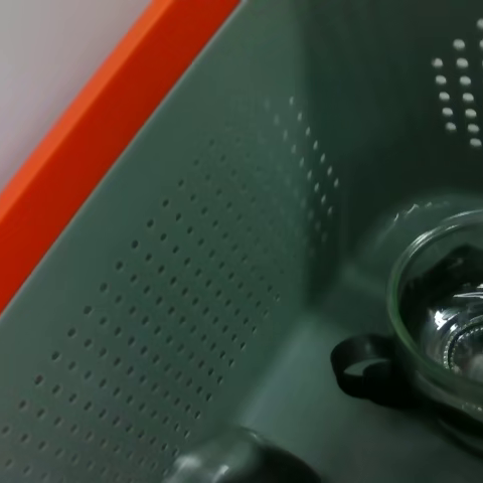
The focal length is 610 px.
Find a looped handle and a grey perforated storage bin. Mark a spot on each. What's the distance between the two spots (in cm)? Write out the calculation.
Looped handle: pixel (383, 384), depth ≈ 24.9 cm
Grey perforated storage bin: pixel (331, 126), depth ≈ 28.5 cm
Difference in the image plane ≈ 11.2 cm
Depth difference = 28.5 − 24.9 = 3.6 cm
Distance = √(difference in the image plane² + depth difference²) = √(11.2² + 3.6²) = 11.8 cm
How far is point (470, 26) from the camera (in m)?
0.235
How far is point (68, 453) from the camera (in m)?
0.250
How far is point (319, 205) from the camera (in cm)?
30.6
